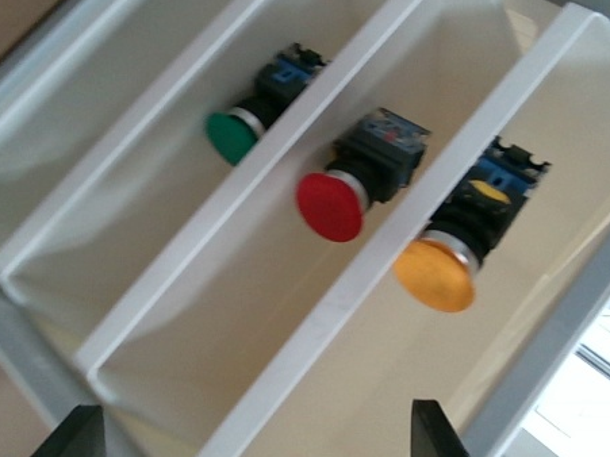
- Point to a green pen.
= not in frame
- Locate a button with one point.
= (448, 256)
